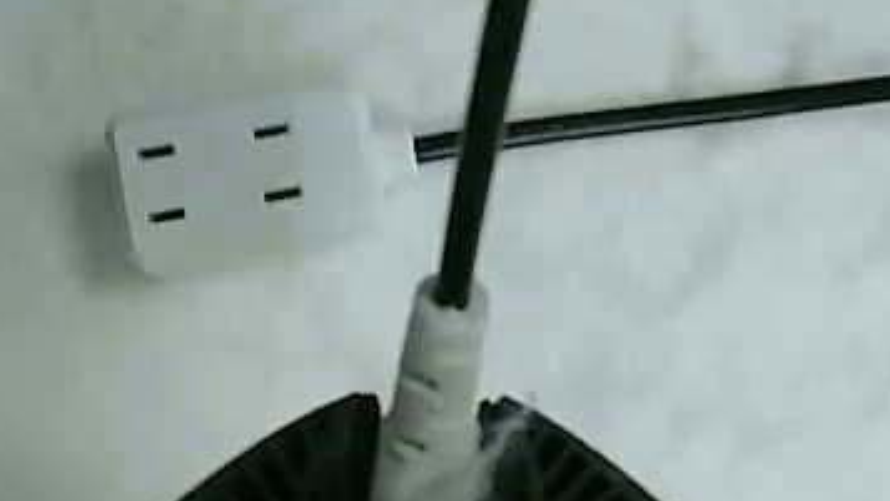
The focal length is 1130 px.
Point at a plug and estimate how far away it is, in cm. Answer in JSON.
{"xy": [272, 178], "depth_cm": 22.7}
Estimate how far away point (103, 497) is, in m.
0.224
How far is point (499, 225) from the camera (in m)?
0.226
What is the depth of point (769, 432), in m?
0.221
